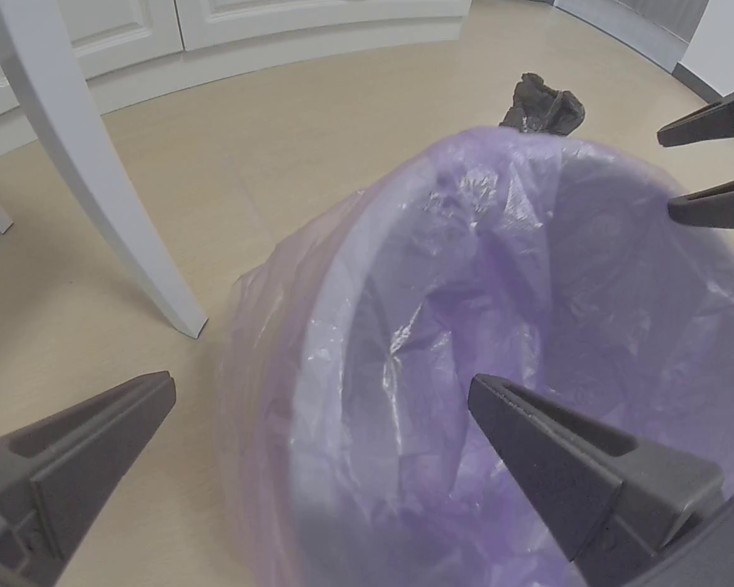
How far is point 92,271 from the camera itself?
1.010 feet

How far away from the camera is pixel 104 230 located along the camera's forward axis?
0.15m

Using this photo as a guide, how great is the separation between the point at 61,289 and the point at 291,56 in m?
0.64

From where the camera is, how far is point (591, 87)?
795mm

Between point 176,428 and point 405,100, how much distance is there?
2.087 ft

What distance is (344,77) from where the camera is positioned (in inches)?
23.02

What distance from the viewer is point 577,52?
99.0 cm

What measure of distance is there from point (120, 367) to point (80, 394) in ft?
0.17

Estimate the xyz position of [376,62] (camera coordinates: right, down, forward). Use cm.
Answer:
(3.7, -53.0, 63.7)

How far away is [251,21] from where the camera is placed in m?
0.45

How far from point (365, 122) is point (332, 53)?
0.30 meters

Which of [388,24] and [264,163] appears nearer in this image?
[264,163]

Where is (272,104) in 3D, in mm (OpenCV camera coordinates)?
(-167, -341, 505)

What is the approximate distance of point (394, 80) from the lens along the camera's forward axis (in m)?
0.60

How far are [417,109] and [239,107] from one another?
339mm

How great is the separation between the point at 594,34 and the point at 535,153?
215.6cm

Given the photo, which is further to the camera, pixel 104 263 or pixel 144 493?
pixel 104 263

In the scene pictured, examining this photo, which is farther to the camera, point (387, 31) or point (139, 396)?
point (387, 31)

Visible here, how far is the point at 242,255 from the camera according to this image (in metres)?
0.36

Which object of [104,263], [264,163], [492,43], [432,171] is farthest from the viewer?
[492,43]

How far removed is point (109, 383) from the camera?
26.2cm

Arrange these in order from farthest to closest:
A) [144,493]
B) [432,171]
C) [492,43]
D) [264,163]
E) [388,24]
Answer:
[492,43]
[388,24]
[264,163]
[144,493]
[432,171]

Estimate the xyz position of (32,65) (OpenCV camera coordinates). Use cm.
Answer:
(-12.4, -7.8, 6.1)
